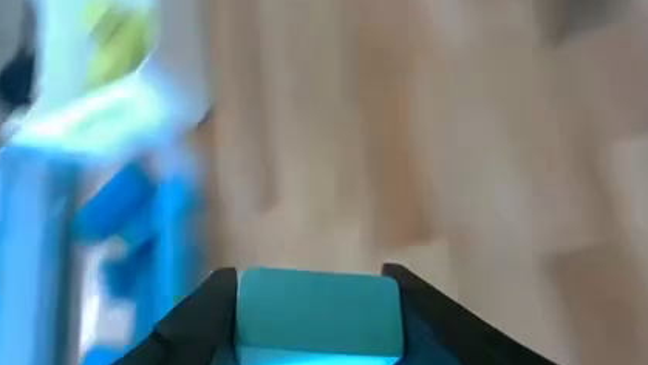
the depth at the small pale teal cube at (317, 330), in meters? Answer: 0.085 m or so.
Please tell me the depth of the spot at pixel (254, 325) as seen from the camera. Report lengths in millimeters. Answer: 83 mm, roughly.
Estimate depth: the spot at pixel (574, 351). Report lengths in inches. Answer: I'd estimate 9.2 in.
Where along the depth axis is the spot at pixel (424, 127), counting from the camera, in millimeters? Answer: Approximately 298 mm.
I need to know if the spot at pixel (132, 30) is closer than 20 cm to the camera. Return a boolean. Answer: false
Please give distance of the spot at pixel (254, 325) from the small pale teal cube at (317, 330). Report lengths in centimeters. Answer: About 1.1 cm.
